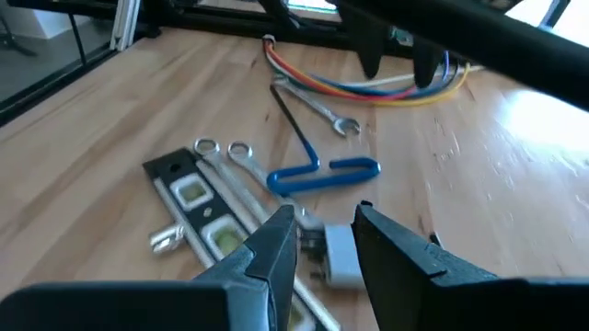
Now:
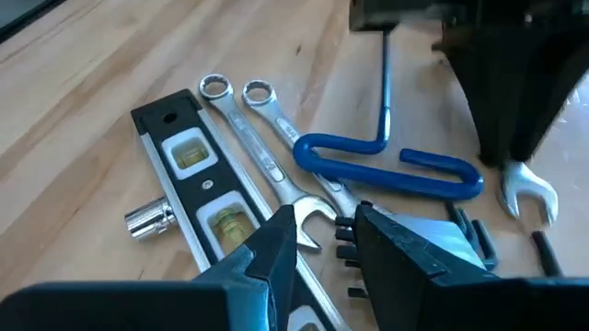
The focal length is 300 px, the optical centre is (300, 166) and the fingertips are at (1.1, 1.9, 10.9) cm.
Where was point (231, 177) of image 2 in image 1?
[224, 206]
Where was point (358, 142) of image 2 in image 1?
[304, 166]
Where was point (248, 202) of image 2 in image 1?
[238, 222]
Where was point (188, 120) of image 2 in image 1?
[188, 169]
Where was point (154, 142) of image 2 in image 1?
[165, 185]
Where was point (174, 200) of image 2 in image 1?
[185, 223]
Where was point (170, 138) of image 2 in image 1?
[176, 181]
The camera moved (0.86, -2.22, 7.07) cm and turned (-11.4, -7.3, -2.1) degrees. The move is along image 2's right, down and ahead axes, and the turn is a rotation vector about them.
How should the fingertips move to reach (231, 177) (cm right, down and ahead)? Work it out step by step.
In image 1: (224, 206)
Lens distortion: small
Corrected for the turn = (224, 206) rotated by (11.4, 7.3, 2.1) degrees = (264, 144)
Parallax in x = 264 - 231 = 33 px
Pixels from centre = 264 - 300 = -36 px
Depth = (focal length * move right - pixels from centre * move ahead) / parallax = (300 * 0.86 - (-36) * 7.07) / 33 = (258 - (-254.52)) / 33 = 512.52 / 33 = 15.5 cm
Right of the camera = (x - centre x) * depth / focal length = (231 - 300) * 15.5 / 300 = -3.6 cm
Down from the camera = (y - centre y) * depth / focal length = (177 - 166) * 15.5 / 300 = 0.6 cm
Offset = (right, down, depth) - fingertips = (-3.6, 0.6, 15.5) - (1.1, 1.9, 10.9) = (-4.7, -1.3, 4.6) cm
Between the fingers? no
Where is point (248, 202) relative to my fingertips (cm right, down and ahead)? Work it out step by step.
In image 1: (238, 222)
Lens distortion: small
Corrected for the turn = (238, 222) rotated by (11.4, 7.3, 2.1) degrees = (277, 160)
Parallax in y = 160 - 202 = -42 px
Pixels from centre = 160 - 166 = -6 px
Depth = (focal length * move down - pixels from centre * move ahead) / parallax = (300 * (-2.22) - (-6) * 7.07) / (-42) = (-666 - (-42.42)) / (-42) = -623.58 / (-42) = 14.8 cm
Right of the camera = (x - centre x) * depth / focal length = (248 - 300) * 14.8 / 300 = -2.6 cm
Down from the camera = (y - centre y) * depth / focal length = (202 - 166) * 14.8 / 300 = 1.8 cm
Offset = (right, down, depth) - fingertips = (-2.6, 1.8, 14.8) - (1.1, 1.9, 10.9) = (-3.7, -0.1, 3.9) cm
Between the fingers? no
